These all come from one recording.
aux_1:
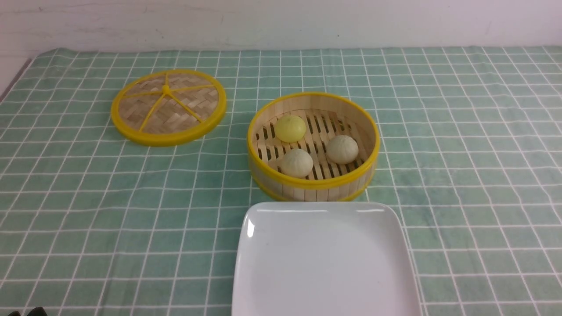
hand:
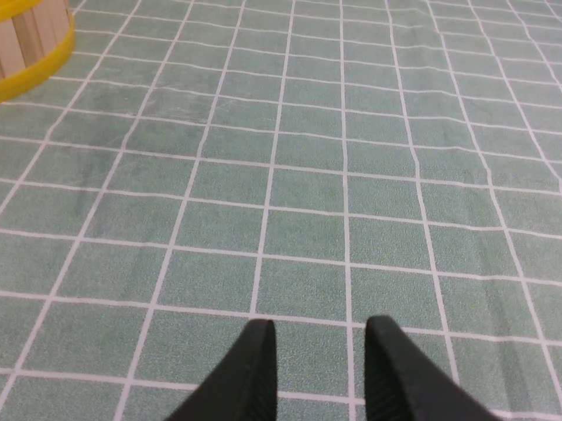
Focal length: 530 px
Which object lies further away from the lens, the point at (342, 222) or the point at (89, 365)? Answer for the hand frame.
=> the point at (342, 222)
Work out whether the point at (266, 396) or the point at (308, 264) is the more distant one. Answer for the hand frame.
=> the point at (308, 264)
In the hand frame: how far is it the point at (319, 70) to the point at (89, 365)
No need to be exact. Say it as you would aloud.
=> three hundred eight millimetres
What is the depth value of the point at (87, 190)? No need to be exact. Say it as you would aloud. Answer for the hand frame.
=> three hundred twenty-three millimetres
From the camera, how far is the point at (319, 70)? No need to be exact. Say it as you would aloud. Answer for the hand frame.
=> four hundred fifty-three millimetres
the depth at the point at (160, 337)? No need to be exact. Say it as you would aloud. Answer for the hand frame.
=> two hundred fifty-two millimetres
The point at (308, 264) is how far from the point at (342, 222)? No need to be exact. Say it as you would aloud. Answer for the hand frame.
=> forty-two millimetres
